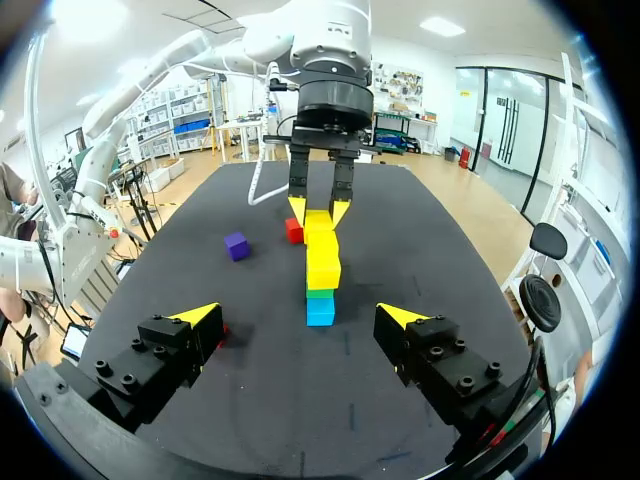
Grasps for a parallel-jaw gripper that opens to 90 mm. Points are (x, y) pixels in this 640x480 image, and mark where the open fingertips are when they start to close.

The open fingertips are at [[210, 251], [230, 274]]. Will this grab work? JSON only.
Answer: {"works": false, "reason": "misses"}

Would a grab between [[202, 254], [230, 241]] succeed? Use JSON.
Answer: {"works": false, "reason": "slips"}

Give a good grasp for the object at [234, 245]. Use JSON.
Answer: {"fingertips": [[222, 256], [251, 243]]}

